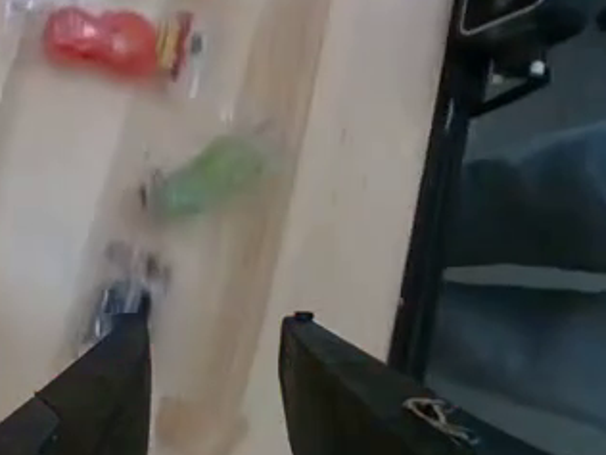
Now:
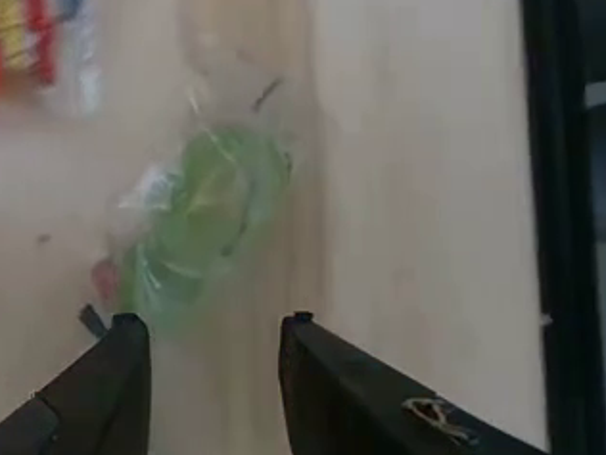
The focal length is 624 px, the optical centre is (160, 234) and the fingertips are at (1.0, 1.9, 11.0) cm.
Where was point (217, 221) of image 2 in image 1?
[218, 178]
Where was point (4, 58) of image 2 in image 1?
[160, 61]
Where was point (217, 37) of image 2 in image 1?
[251, 92]
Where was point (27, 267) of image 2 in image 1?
[131, 163]
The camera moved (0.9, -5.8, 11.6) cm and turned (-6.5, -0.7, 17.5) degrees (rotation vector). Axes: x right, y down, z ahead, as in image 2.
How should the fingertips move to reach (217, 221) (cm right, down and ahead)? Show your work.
Same point in image 1: (218, 178)
Lens distortion: small
With the camera's turn undone = (218, 178) rotated by (6.5, 0.7, -17.5) degrees = (196, 90)
Shift in y = 90 - 221 = -131 px
Pixels from centre = 90 - 234 = -144 px
Depth = (focal length * move down - pixels from centre * move ahead) / shift = (624 * (-5.8) - (-144) * 11.6) / (-131) = (-3619.2 - (-1670.4)) / (-131) = -1948.8 / (-131) = 14.9 cm
Right of the camera = (x - centre x) * depth / focal length = (217 - 160) * 14.9 / 624 = 1.4 cm
Down from the camera = (y - centre y) * depth / focal length = (221 - 234) * 14.9 / 624 = -0.3 cm
Offset = (right, down, depth) - fingertips = (1.4, -0.3, 14.9) - (1.0, 1.9, 11.0) = (0.4, -2.2, 3.9) cm
Would closing now pinch that exact spot? no
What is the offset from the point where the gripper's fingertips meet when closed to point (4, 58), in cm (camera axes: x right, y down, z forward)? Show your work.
Same point in image 1: (160, 61)
Lens distortion: small
With the camera's turn undone = (160, 61) rotated by (6.5, 0.7, -17.5) degrees = (103, -10)
Shift in x = 103 - 4 = 99 px
Pixels from centre = 103 - 160 = -57 px
Depth = (focal length * move right - pixels from centre * move ahead) / shift = (624 * 0.9 - (-57) * 11.6) / 99 = (561.6 - (-661.2)) / 99 = 1222.8 / 99 = 12.4 cm
Right of the camera = (x - centre x) * depth / focal length = (4 - 160) * 12.4 / 624 = -3.1 cm
Down from the camera = (y - centre y) * depth / focal length = (58 - 234) * 12.4 / 624 = -3.5 cm
Offset = (right, down, depth) - fingertips = (-3.1, -3.5, 12.4) - (1.0, 1.9, 11.0) = (-4.1, -5.4, 1.4) cm
Would closing now pinch that exact spot? no
